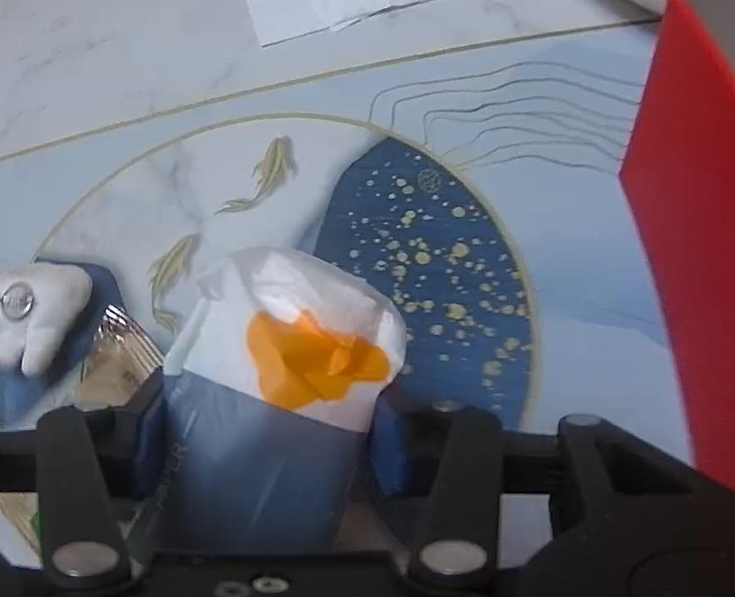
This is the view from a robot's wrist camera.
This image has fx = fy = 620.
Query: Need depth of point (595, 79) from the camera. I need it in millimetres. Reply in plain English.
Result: The depth of point (595, 79) is 303 millimetres.
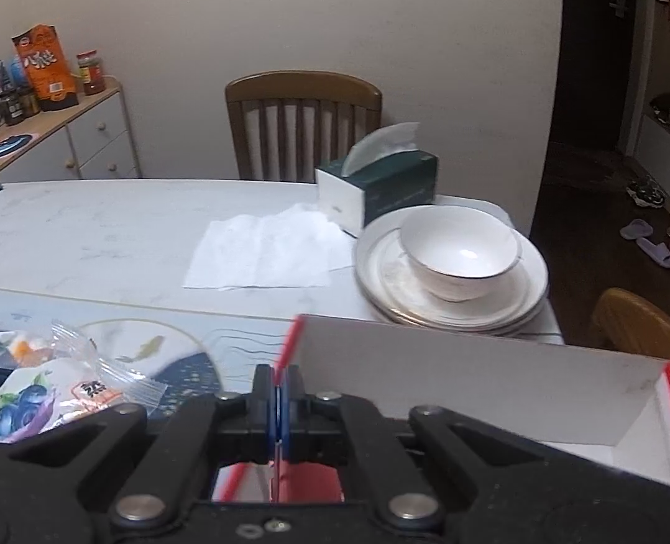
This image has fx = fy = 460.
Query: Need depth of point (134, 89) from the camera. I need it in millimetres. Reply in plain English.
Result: The depth of point (134, 89) is 1236 millimetres.
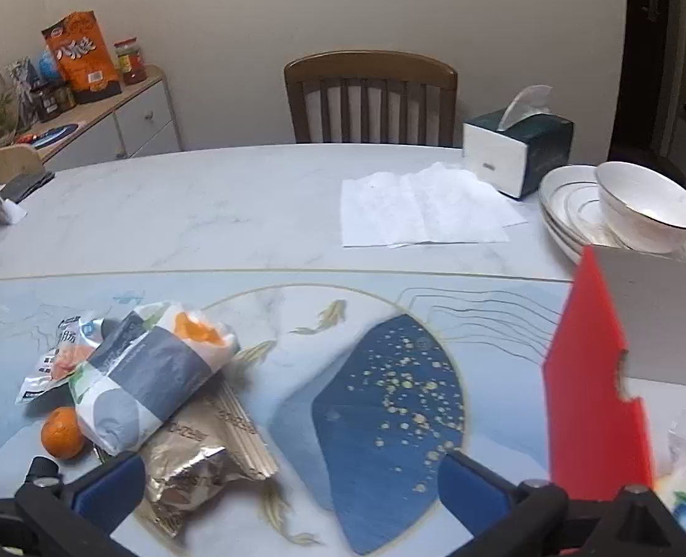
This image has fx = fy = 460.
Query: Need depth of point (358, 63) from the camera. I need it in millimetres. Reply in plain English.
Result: The depth of point (358, 63) is 1093 millimetres.
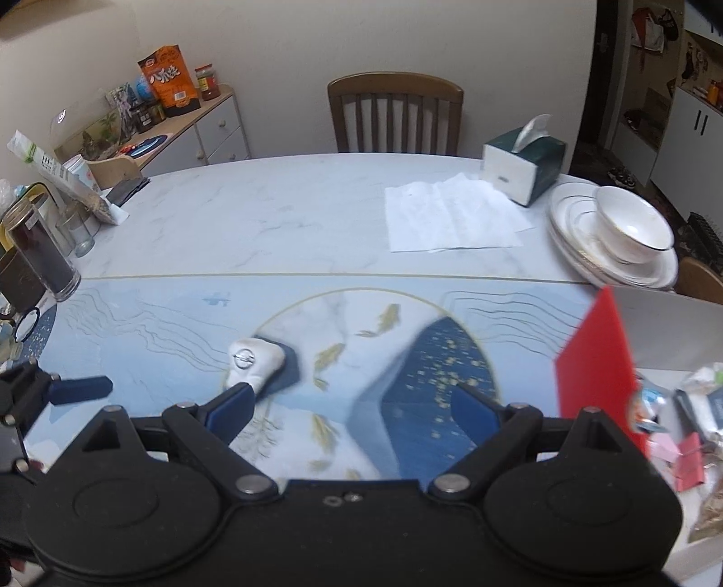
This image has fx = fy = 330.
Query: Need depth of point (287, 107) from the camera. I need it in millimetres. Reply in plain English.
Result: The depth of point (287, 107) is 1029 millimetres.
